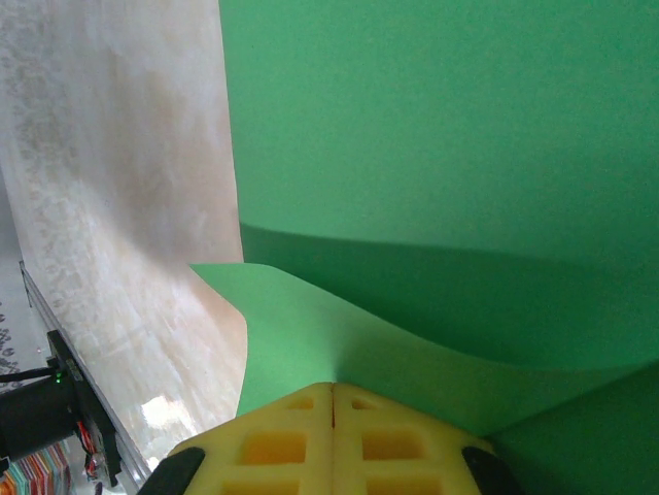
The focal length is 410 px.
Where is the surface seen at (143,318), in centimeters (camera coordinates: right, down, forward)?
(-9.1, 3.2, 19.7)

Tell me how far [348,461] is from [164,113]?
118 mm

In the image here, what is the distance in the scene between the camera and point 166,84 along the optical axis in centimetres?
12.5

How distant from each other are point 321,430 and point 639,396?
46mm

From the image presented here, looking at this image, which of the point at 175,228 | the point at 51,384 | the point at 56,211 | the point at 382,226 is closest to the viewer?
the point at 382,226

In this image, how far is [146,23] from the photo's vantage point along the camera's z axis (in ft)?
0.412

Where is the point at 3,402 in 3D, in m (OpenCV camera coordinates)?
(-0.289, 0.133, 0.355)

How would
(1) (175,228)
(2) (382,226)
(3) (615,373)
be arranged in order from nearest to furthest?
(3) (615,373) → (2) (382,226) → (1) (175,228)

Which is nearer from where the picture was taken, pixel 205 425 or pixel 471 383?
pixel 471 383

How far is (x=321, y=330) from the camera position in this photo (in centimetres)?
8.8

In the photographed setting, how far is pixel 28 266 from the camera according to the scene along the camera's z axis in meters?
0.533

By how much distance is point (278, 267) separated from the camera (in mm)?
102

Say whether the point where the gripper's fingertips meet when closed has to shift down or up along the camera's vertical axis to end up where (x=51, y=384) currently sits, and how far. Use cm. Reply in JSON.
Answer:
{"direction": "down", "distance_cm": 9.0}

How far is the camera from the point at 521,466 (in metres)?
0.064

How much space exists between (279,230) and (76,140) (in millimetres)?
181

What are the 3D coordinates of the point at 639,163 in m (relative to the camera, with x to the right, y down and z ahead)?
(0.035, -0.010, 0.045)

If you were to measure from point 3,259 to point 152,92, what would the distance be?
617 millimetres

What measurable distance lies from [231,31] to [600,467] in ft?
0.357

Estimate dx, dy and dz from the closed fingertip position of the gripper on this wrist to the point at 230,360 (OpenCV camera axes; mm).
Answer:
(-34, 1, 42)

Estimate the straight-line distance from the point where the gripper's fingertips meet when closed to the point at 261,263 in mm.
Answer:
40

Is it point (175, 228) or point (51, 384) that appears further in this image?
point (51, 384)

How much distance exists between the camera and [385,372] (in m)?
0.078

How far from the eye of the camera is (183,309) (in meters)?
0.155

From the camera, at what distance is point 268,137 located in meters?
0.093

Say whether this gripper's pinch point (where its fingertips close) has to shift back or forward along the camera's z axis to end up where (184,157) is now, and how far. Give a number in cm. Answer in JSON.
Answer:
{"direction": "forward", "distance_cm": 3.3}

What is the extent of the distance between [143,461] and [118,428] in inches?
2.17

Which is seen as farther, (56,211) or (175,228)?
(56,211)
